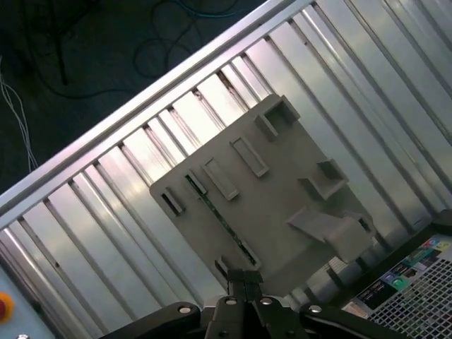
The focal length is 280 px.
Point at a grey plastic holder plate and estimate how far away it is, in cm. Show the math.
Location: (233, 197)
Opposite edges: (213, 139), (314, 271)
Span in the image = sqrt((314 - 213)^2 + (271 - 139)^2) = 166 px
True span: about 21.4 cm
Depth = focal length * true span / span in the image = 280 * 21.4 / 166 = 36.1 cm
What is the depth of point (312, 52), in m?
0.37
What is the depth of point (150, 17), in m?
1.17
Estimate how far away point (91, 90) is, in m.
1.16
